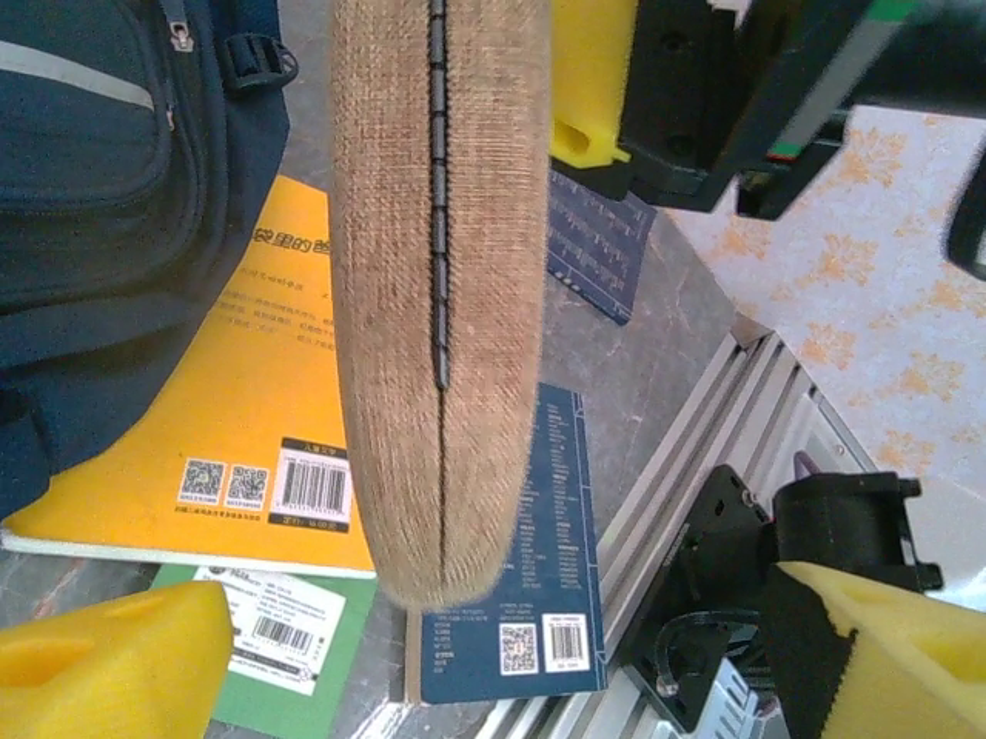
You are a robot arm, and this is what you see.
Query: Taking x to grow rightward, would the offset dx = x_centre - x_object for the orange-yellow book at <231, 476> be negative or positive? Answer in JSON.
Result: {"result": "positive"}
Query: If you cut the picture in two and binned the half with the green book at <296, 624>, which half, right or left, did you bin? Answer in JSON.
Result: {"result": "left"}
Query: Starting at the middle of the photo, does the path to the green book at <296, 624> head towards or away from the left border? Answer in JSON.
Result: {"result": "towards"}
